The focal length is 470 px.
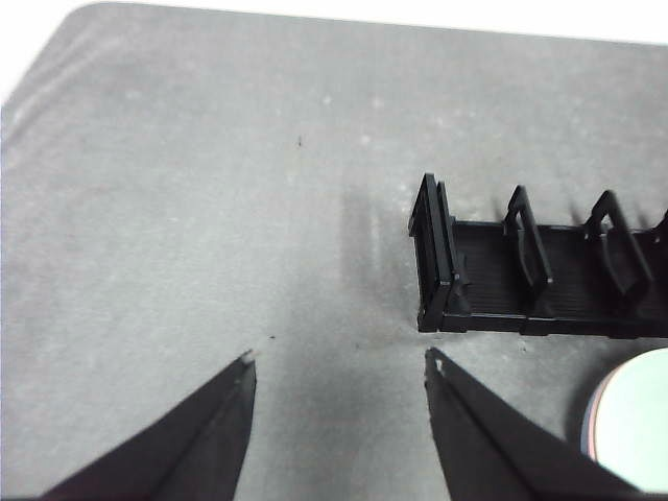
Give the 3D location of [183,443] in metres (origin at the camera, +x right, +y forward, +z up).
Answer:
(-0.027, 0.080, -0.032)

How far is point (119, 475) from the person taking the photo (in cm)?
7.2

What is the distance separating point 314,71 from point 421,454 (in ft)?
1.594

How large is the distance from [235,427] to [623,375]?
36.9 cm

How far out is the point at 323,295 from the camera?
1.408 ft

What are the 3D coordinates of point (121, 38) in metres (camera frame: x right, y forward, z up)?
(-0.300, 0.648, 0.290)

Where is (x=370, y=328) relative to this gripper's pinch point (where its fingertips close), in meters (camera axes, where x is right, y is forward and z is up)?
(0.023, 0.290, -0.038)

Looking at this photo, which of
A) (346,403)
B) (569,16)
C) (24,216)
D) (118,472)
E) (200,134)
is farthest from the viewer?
(569,16)

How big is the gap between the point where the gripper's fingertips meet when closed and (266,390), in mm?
271

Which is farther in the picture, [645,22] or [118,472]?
[645,22]

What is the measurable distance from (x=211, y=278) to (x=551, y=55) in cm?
57.7

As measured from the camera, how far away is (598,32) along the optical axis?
712mm

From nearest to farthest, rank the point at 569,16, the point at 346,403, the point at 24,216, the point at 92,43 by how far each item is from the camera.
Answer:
the point at 346,403 → the point at 24,216 → the point at 92,43 → the point at 569,16

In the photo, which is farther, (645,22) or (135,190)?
(645,22)

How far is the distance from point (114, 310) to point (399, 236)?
0.270 meters

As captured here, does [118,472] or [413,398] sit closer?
[118,472]

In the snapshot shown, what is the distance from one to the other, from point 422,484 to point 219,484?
0.286 metres

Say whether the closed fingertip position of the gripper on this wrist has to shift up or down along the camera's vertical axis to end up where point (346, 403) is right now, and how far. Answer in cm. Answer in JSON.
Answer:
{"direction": "down", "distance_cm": 9.0}

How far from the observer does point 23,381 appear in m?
0.369

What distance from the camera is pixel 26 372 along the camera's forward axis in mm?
373

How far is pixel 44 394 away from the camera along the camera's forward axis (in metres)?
0.364

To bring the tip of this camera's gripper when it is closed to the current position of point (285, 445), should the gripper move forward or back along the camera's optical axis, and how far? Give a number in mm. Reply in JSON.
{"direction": "forward", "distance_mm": 229}

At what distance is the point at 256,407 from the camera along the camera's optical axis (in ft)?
1.204

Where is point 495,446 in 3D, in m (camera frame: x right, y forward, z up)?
(0.025, 0.078, -0.032)

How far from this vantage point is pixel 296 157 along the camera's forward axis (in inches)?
20.97

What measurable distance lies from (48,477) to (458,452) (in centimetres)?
34.8

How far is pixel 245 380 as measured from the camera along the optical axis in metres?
0.107
